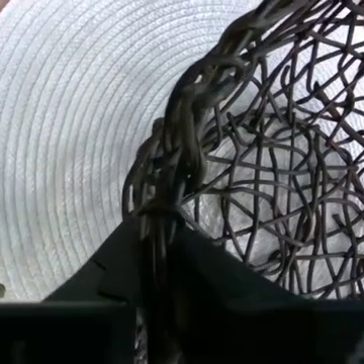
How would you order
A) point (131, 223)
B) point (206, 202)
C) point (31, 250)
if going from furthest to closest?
point (206, 202) → point (31, 250) → point (131, 223)

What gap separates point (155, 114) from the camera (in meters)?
0.204

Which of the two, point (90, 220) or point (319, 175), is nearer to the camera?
point (90, 220)

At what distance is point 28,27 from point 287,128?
0.182 metres

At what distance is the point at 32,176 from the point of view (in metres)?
0.166

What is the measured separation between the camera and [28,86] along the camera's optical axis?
0.552 ft

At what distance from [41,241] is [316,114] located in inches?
8.40

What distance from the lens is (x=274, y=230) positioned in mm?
237

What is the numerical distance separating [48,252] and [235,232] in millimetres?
118

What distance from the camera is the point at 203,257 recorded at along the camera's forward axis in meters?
0.079

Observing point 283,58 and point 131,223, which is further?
point 283,58

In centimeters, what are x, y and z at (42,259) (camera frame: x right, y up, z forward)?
(-7.4, -4.1, 16.6)

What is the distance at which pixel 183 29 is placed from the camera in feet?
0.713

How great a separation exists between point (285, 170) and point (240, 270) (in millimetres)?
186

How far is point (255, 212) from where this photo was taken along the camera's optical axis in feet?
0.757

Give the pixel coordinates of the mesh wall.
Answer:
(280, 161)

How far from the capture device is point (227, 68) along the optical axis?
0.415 ft

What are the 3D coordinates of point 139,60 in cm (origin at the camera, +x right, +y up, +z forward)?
(-2.7, 7.4, 20.0)
